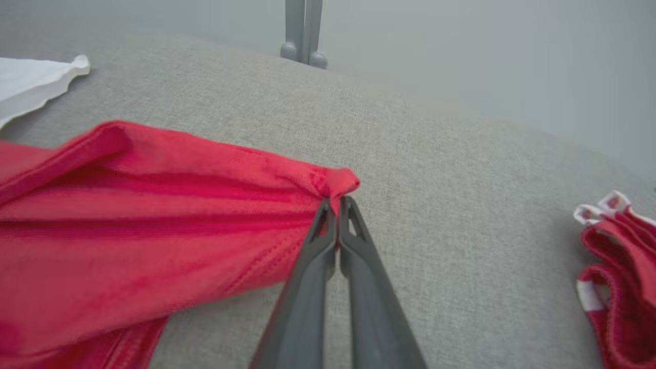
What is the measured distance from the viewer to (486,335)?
0.137 meters

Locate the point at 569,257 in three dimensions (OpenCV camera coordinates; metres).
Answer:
(0.178, 0.054, 0.178)

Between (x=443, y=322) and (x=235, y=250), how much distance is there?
4.72 inches

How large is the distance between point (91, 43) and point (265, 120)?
0.210 metres

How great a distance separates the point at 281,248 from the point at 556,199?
0.237m

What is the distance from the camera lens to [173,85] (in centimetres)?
21.6

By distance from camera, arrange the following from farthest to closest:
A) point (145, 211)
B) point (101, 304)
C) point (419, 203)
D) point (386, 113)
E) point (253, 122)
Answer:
point (386, 113) > point (253, 122) > point (419, 203) > point (145, 211) > point (101, 304)

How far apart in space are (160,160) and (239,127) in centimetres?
6.5

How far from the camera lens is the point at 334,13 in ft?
1.583

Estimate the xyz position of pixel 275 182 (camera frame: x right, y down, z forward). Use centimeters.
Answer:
(-3.1, -0.1, 15.2)

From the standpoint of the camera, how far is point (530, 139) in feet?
0.881

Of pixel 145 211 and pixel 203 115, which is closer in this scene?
pixel 145 211

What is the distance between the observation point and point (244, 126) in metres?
0.197

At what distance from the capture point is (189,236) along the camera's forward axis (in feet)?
0.447

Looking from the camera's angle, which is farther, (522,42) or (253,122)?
(522,42)

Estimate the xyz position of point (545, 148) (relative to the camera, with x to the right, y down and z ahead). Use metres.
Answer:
(0.233, -0.039, 0.262)

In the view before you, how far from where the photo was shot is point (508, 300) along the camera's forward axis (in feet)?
0.494

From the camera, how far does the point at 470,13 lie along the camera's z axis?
42.8 centimetres

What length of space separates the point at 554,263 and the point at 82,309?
0.278 metres

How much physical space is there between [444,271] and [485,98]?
528mm

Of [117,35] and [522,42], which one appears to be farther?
[522,42]

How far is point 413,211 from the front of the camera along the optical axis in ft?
0.578

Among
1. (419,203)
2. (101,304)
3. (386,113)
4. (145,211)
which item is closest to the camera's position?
(101,304)
